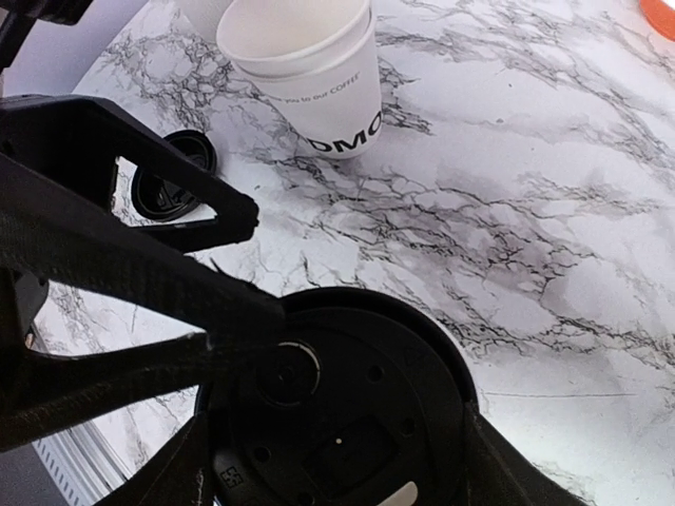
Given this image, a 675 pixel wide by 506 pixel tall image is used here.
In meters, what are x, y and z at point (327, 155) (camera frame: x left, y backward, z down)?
(0.001, -0.270, -0.072)

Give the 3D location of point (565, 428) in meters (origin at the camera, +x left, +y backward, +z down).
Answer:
(-0.152, -0.180, 0.115)

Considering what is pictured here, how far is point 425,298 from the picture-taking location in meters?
0.23

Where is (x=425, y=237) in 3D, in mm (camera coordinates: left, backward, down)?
(-66, -241, -8)

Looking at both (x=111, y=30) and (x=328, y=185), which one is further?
(x=111, y=30)

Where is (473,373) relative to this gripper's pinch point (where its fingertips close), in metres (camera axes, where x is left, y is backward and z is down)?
(-0.090, -0.115, 0.026)

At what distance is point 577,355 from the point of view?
0.627 ft

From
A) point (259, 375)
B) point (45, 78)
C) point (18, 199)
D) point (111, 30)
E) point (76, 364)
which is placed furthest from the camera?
point (111, 30)

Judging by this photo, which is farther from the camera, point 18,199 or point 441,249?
point 441,249

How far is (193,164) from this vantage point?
0.12 metres

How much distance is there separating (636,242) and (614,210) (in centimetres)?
2.9

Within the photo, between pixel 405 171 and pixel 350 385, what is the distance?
19.8 centimetres

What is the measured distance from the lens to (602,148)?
21.9 centimetres

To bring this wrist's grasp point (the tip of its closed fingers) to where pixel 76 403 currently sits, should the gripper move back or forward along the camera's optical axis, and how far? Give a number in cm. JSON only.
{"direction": "back", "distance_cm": 3.7}

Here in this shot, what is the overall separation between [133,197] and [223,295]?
0.29m

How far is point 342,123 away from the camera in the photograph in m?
0.22

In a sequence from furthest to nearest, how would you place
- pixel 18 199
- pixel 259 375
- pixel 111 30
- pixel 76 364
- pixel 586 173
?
pixel 111 30 → pixel 586 173 → pixel 259 375 → pixel 76 364 → pixel 18 199

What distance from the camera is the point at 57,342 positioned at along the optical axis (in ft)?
1.03

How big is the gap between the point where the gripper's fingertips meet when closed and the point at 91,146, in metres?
0.12

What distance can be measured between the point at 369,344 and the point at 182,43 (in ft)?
1.49

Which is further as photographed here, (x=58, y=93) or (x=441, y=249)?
(x=58, y=93)

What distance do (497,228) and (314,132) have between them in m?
0.14

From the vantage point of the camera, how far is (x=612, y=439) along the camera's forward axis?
0.17 meters

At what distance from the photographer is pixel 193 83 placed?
35.3cm

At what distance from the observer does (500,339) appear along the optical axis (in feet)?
0.69

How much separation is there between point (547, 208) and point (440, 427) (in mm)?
201

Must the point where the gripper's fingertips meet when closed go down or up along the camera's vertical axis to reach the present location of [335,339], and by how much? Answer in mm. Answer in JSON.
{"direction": "up", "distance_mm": 28}
